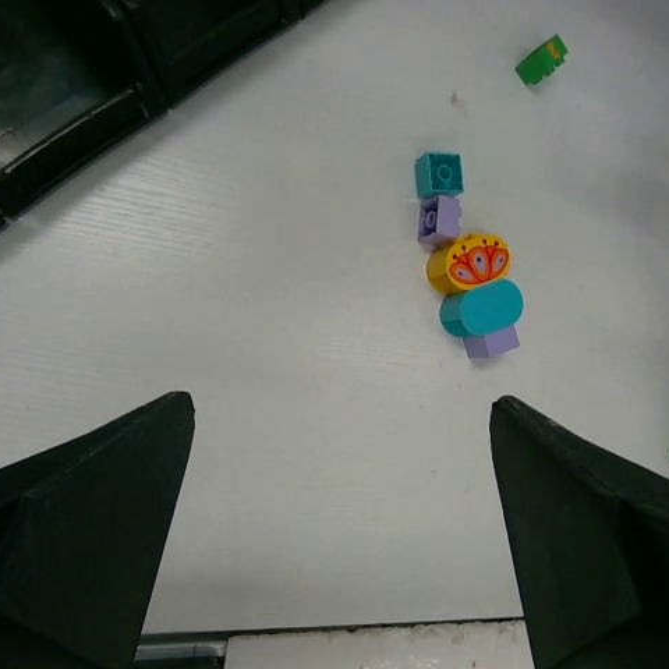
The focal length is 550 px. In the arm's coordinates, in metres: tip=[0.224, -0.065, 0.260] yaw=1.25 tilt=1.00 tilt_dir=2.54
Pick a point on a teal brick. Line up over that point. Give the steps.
Teal brick: at (439, 173)
Going straight down, the gripper lands at: (206, 386)
Gap right in the image ≈ 0.177 m
Gap up in the image ≈ 0.172 m
Image right, in the arm's axes = (cos(yaw), sin(yaw)) = (cos(1.25), sin(1.25)) = (0.315, 0.949)
Image up, in the arm's axes = (-sin(yaw), cos(yaw)) = (-0.949, 0.315)
Move = gap right · image right + gap up · image up = 0.177 · (0.315, 0.949) + 0.172 · (-0.949, 0.315) = (-0.107, 0.222) m
New position = tip + move = (0.224, -0.065) + (-0.107, 0.222) = (0.117, 0.157) m
Distance to move = √((-0.107)² + 0.222²) = 0.246 m
Lined up already (within 0.02 m)? 0.246 ≥ 0.02, so no
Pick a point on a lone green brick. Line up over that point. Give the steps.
Lone green brick: at (541, 59)
Going straight down, the gripper lands at: (206, 386)
Gap right in the image ≈ 0.271 m
Gap up in the image ≈ 0.284 m
Image right, in the arm's axes = (cos(yaw), sin(yaw)) = (cos(1.25), sin(1.25)) = (0.315, 0.949)
Image up, in the arm's axes = (-sin(yaw), cos(yaw)) = (-0.949, 0.315)
Move = gap right · image right + gap up · image up = 0.271 · (0.315, 0.949) + 0.284 · (-0.949, 0.315) = (-0.184, 0.347) m
New position = tip + move = (0.224, -0.065) + (-0.184, 0.347) = (0.040, 0.282) m
Distance to move = √((-0.184)² + 0.347²) = 0.393 m
Lined up already (within 0.02 m)? 0.393 ≥ 0.02, so no
